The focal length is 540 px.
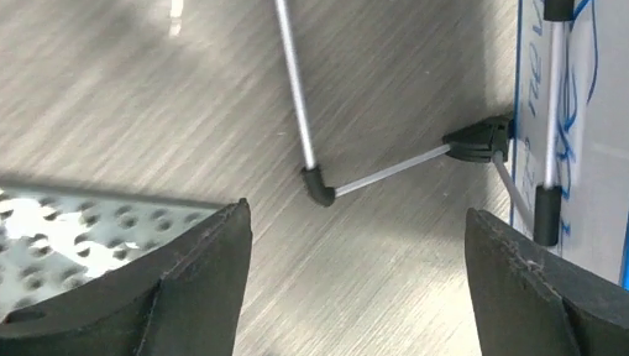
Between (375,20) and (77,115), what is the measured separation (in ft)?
0.51

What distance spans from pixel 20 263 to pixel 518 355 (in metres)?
0.22

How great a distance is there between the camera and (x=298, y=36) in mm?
270

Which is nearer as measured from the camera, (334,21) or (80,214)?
(80,214)

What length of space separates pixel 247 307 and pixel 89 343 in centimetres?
25.3

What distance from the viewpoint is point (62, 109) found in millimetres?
237

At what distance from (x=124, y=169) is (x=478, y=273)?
7.17 inches

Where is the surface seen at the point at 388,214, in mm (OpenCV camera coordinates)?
(47, 23, 336)

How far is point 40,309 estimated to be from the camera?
3.21 inches

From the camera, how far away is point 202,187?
27.6cm

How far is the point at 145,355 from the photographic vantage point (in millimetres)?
82

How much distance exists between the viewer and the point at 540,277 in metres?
0.09

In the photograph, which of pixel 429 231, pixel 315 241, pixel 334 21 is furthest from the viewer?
pixel 429 231

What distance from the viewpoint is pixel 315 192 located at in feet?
0.97

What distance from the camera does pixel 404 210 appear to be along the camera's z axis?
340mm

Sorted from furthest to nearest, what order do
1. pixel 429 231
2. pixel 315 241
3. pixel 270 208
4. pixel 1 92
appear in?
pixel 429 231
pixel 315 241
pixel 270 208
pixel 1 92

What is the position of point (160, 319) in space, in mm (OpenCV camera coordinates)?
(-24, 22, 87)

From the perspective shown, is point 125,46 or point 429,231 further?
point 429,231

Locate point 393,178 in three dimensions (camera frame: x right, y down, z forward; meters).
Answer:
(0.049, 0.000, 0.328)

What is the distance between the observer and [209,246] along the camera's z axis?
4.43 inches

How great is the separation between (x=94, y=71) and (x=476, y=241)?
18.2 centimetres

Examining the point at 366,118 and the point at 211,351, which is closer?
the point at 211,351

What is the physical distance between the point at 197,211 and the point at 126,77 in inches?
2.87
